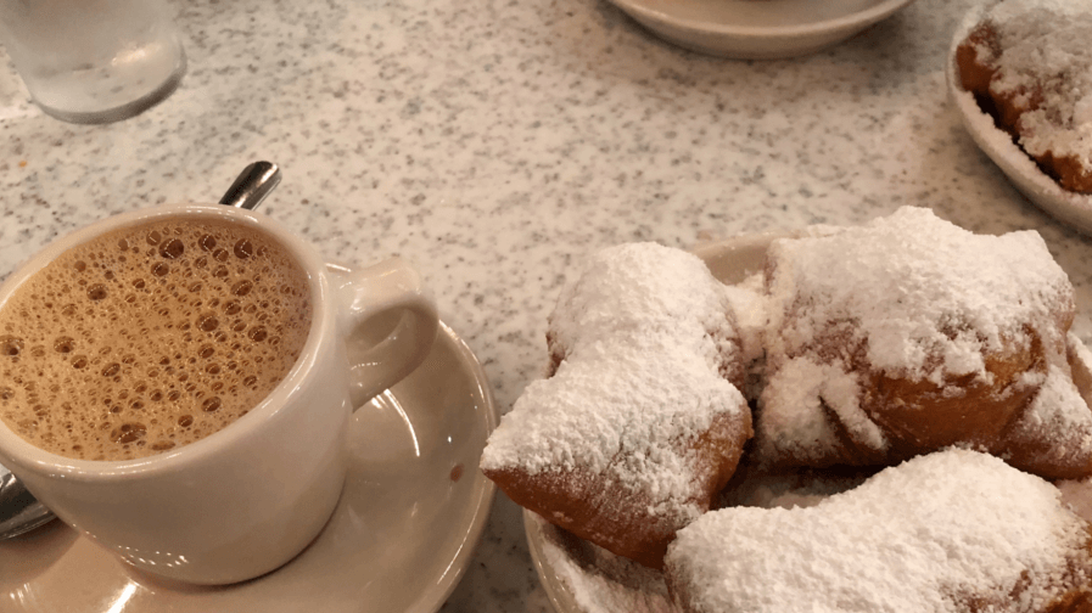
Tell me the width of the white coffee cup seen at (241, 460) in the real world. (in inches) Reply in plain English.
roughly 3.7 in

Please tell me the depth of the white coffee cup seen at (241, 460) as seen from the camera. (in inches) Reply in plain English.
Looks like 10.4 in.

